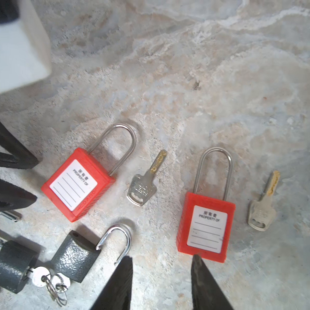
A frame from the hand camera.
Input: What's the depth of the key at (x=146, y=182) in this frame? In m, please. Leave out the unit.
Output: 0.160
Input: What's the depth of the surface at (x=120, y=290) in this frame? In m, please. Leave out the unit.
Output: 0.067
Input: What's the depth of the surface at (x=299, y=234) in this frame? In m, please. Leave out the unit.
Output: 0.152
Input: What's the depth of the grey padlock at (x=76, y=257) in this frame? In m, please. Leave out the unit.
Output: 0.145
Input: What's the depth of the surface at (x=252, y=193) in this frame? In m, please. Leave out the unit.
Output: 0.157
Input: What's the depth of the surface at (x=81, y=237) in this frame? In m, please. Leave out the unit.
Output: 0.155
